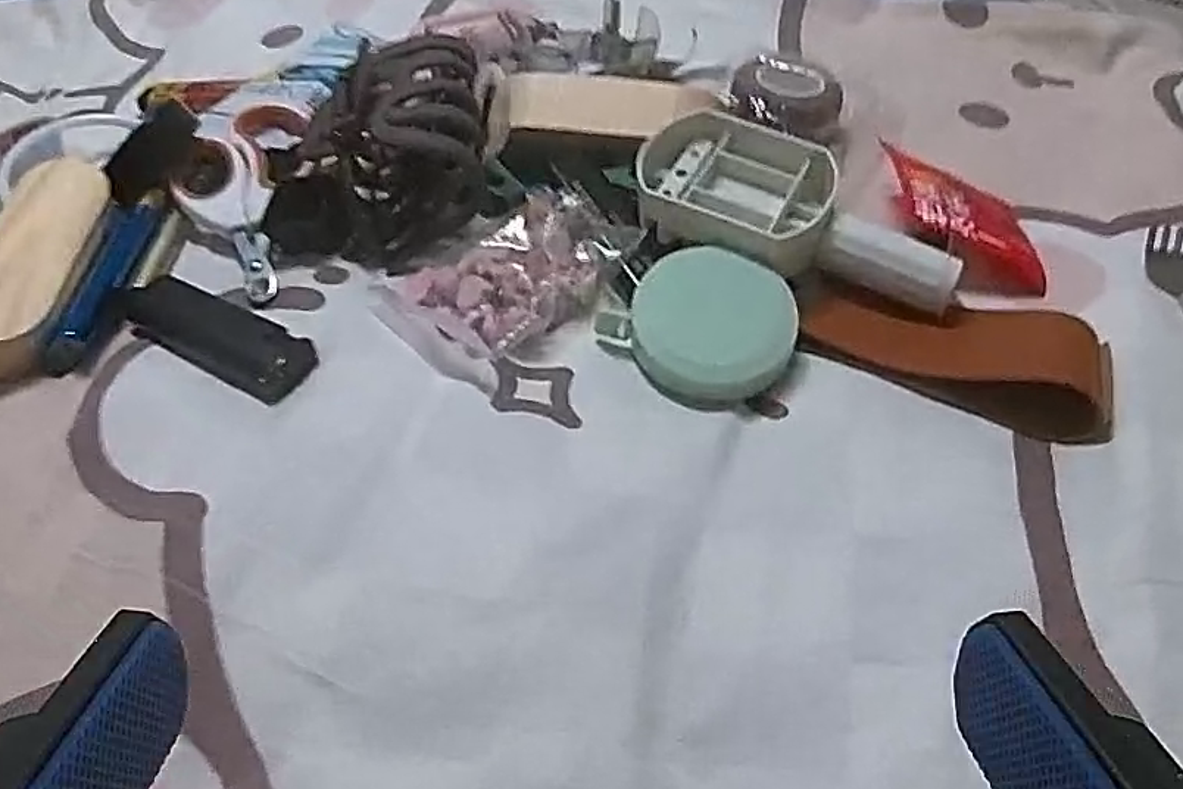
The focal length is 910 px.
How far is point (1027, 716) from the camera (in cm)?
8.6
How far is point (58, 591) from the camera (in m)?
0.201
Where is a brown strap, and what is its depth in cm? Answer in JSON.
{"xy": [1029, 371], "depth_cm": 23.3}
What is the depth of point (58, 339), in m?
0.261
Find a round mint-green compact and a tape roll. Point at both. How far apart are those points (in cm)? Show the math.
Round mint-green compact: pixel (711, 311), depth ~ 25.9 cm
Tape roll: pixel (784, 92), depth ~ 34.6 cm
Offset across the image ~ 10.3 cm
Depth offset = 34.6 - 25.9 = 8.7 cm
Distance = sqrt(offset across the image**2 + depth offset**2) = sqrt(10.3**2 + 8.7**2) = 13.5 cm
